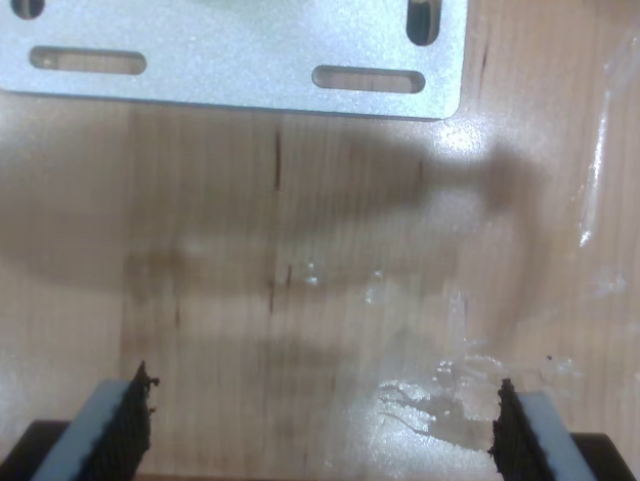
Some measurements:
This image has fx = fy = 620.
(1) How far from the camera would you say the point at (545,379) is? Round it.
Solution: ~19 centimetres
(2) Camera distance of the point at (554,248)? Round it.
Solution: ~18 centimetres
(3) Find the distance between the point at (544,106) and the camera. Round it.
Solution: ~18 centimetres
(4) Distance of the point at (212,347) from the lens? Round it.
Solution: ~18 centimetres
